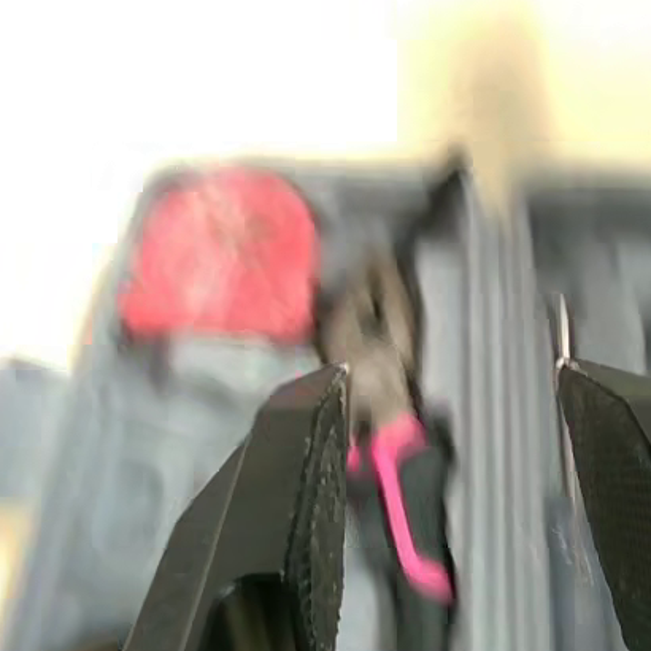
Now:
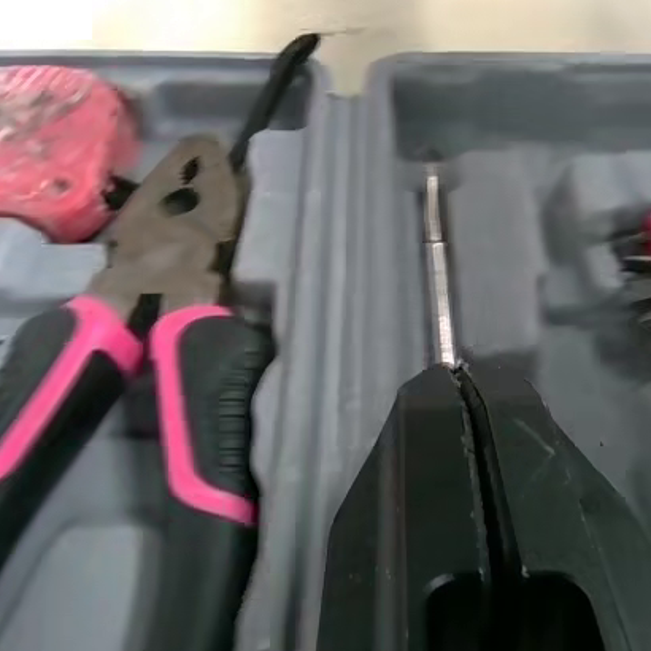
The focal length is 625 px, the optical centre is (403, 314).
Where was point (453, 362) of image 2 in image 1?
hidden
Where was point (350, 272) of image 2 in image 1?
[504, 398]
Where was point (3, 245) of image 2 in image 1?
[250, 358]
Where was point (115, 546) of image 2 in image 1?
[371, 601]
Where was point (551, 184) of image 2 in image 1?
out of view
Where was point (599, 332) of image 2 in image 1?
out of view
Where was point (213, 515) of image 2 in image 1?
[430, 586]
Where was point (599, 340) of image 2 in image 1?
out of view
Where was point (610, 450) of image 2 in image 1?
out of view
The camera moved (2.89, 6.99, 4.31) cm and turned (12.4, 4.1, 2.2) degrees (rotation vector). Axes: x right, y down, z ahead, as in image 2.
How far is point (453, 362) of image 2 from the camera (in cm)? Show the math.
Match in image 1: hidden, so can't triangulate
Depth by eye ≈ 11.6 cm
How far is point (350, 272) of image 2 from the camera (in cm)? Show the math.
Match in image 1: (504, 398)
Lens distortion: small
Corrected for the turn = (504, 398) rotated by (-12.4, -4.1, -2.2) degrees = (469, 537)
Shift in y = 537 − 272 = 265 px
Pixels from centre = 537 − 314 = 223 px
Depth = (focal length × move down − pixels from centre × move ahead) / shift = (625 × 6.99 − 223 × 4.31) / 265 = (4368.75 − 961.13) / 265 = 3407.62 / 265 = 12.9 cm
